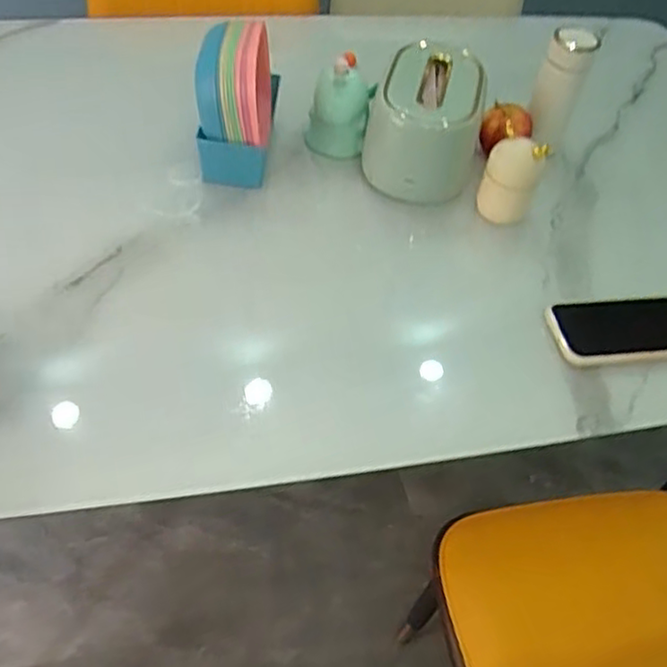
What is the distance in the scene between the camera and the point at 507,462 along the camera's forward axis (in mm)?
1452

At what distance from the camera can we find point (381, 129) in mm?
822

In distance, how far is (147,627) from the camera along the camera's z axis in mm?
1191

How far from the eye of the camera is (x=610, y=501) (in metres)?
0.956

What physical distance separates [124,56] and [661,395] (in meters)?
0.869

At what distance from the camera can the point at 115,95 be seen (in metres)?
1.131

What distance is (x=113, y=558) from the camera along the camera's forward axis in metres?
1.267

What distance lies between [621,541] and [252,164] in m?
0.669

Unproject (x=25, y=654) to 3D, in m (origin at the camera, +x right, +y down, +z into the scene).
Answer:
(-0.494, 0.515, 1.139)

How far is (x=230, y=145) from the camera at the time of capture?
77.9 centimetres

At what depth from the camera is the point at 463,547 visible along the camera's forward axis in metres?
0.876

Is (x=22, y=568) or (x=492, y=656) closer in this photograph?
(x=492, y=656)

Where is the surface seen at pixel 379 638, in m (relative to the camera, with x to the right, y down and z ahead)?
(0.078, 0.518, 1.204)

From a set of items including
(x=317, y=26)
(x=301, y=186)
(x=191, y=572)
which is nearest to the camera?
(x=301, y=186)

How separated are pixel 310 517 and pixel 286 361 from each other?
1.214 ft

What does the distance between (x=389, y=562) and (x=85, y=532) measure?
56.8 centimetres

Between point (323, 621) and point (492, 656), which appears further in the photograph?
point (323, 621)

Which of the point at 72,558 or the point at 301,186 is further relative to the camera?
the point at 72,558

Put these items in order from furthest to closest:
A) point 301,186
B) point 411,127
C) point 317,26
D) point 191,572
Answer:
point 191,572, point 317,26, point 301,186, point 411,127

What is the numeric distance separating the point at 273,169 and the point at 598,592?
26.26 inches

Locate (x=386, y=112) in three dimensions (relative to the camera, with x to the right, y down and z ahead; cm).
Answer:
(6.0, -24.8, 79.7)

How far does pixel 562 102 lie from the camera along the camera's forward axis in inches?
33.81

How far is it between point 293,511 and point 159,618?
0.323 metres
